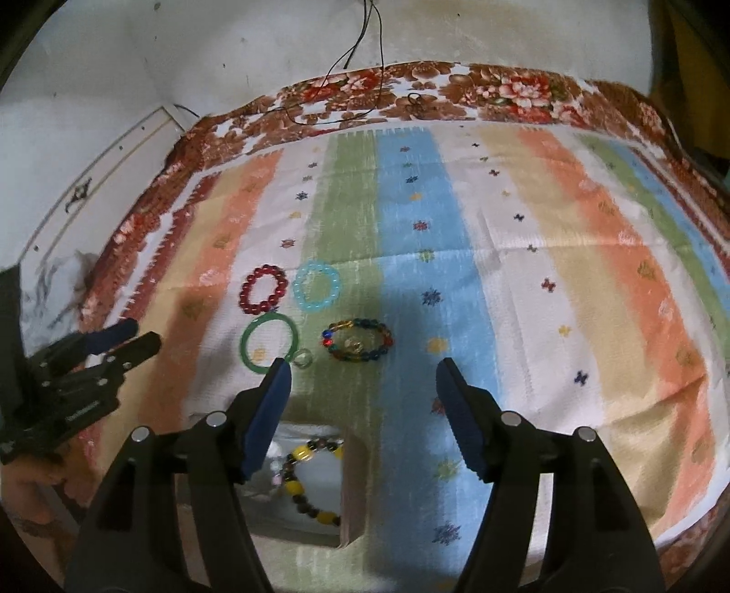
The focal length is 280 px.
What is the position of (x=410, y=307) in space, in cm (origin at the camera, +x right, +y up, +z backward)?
(4.9, -1.3, -29.7)

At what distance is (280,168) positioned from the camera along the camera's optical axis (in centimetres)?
54.4

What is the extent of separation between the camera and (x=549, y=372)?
0.221 meters

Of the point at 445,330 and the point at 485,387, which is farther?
the point at 445,330

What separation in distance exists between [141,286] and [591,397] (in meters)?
0.705

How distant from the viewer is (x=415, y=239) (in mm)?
353

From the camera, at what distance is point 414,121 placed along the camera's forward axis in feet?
1.879

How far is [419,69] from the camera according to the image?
0.682m

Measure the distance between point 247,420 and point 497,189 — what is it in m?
0.441

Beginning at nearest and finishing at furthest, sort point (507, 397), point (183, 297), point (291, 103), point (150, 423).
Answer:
point (507, 397)
point (150, 423)
point (183, 297)
point (291, 103)

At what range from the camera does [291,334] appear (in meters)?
0.304

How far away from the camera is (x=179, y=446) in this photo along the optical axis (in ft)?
0.198

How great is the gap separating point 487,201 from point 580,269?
0.545ft

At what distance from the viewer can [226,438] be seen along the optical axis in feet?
0.225

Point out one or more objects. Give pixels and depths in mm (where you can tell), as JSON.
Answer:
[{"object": "red bead bracelet", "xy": [263, 290]}, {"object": "multicoloured bead bracelet", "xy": [358, 341]}, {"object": "small clear ring", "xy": [302, 358]}, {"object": "open metal box", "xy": [352, 479], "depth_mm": 166}, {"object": "light blue bead bracelet", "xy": [316, 286]}, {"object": "green bangle", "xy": [268, 345]}]

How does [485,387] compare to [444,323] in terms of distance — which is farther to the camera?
[444,323]

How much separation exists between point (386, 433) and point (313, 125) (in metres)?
0.747

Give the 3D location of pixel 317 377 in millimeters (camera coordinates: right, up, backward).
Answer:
(-47, -82, -270)
